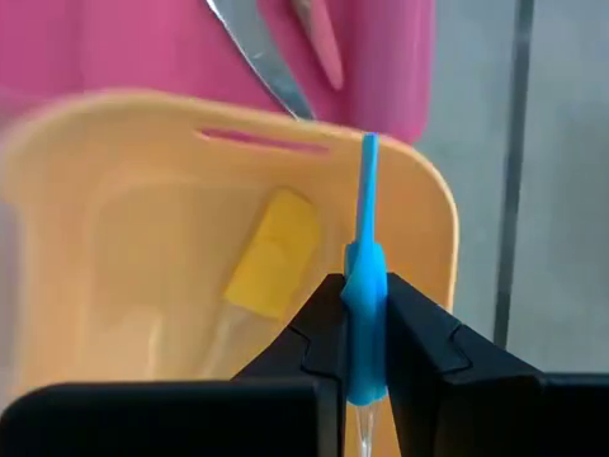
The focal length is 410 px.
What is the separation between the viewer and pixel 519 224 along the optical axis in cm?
152.1

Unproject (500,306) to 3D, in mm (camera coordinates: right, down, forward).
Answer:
(739, 293, 1505)

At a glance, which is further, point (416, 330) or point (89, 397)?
point (416, 330)

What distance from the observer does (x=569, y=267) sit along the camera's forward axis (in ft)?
5.377

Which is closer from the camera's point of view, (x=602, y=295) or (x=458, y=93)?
(x=458, y=93)

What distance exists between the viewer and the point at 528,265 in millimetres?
1549

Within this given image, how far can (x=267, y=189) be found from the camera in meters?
0.200

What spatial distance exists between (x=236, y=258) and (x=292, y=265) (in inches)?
1.08

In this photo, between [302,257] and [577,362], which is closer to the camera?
[302,257]

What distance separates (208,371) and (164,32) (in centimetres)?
15.8

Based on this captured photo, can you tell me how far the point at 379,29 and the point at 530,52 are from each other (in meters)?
1.640

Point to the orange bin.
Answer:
(91, 191)

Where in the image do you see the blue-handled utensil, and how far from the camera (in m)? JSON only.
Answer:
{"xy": [367, 274], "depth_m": 0.089}

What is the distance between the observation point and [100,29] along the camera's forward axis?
0.179m

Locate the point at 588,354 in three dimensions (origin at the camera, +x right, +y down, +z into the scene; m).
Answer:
(1.239, 0.552, 1.714)

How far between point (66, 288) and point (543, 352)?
184.5 centimetres

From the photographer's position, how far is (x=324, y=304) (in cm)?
8.5

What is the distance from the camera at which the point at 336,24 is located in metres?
0.215

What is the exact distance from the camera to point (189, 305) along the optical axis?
19.4cm
